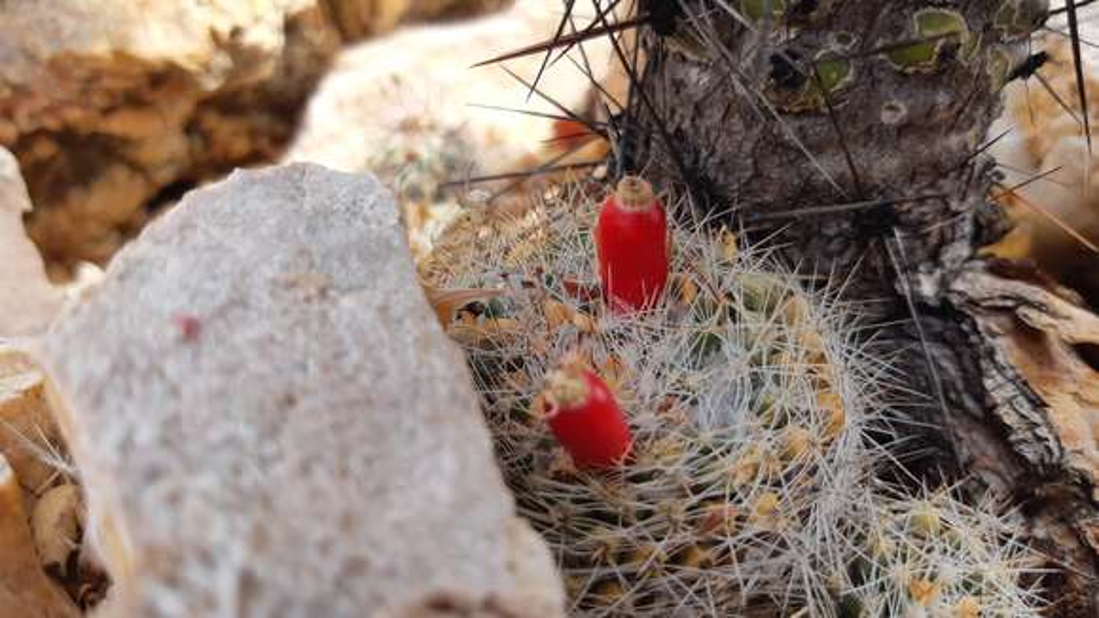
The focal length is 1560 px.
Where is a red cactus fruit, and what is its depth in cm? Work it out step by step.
Pixel: (631, 247)
Edges: (631, 177), (633, 309)
Size in pixels = √((633 - 631)² + (309 - 177)²) = 132 px
True size ≈ 1.4 cm
Depth = focal length × true size / size in pixels = 1560 × 1.4 / 132 = 16.5 cm
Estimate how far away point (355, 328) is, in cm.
13.6
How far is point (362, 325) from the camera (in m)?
0.14
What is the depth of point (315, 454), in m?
0.13
